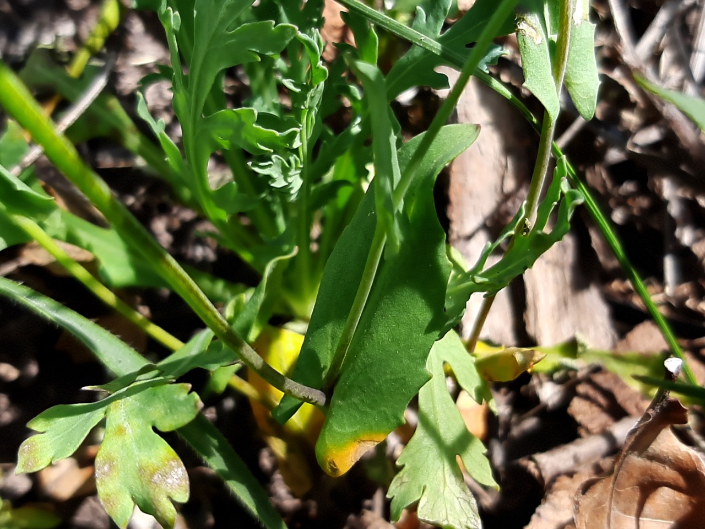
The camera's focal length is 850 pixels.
How far does the lobed leaf seen at [395, 320] extend at its longest? I need it in m. Digits only.
=> 0.074
Which is further into the scene, the dry stick seen at [577, 452] or the lobed leaf seen at [395, 320]?
=> dry stick
The dry stick seen at [577, 452]: how wide? I need it in m. Digits only.
=> 0.007
